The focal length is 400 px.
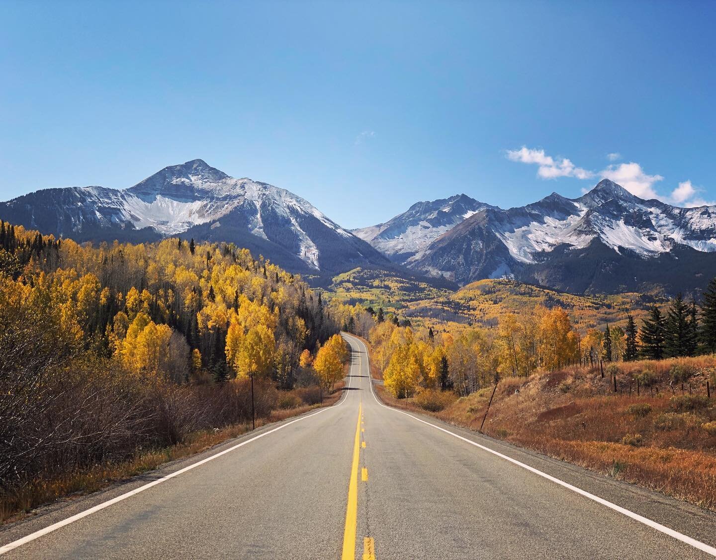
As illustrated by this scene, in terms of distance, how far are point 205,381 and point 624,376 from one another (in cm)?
6958

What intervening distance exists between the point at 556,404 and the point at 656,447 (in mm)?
14390

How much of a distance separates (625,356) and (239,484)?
86.4 m

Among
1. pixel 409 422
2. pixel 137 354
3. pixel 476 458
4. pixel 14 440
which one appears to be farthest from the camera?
pixel 137 354

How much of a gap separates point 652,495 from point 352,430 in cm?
1566

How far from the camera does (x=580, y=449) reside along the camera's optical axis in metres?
14.6

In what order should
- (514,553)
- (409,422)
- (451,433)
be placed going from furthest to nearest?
(409,422) > (451,433) > (514,553)

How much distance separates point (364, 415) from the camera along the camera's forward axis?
3469cm

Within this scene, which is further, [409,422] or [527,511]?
[409,422]

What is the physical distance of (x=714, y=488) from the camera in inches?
331

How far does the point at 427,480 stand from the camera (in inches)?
357

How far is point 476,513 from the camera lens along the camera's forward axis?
21.6 ft

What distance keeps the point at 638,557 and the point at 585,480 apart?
4.67m

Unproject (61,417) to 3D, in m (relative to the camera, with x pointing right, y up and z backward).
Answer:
(-8.24, -3.81, -11.05)

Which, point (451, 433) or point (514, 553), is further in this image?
point (451, 433)

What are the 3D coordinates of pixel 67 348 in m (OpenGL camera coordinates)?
(-9.94, -2.35, -13.60)

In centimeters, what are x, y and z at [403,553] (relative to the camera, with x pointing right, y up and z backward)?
(57, -340, -495)

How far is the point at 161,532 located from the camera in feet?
18.7

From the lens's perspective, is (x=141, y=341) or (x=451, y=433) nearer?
(x=451, y=433)

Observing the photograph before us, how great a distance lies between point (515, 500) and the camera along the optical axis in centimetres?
734

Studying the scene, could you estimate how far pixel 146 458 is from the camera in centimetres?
1205

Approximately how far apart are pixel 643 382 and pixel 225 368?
61.9 metres

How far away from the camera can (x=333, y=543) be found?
17.4 ft
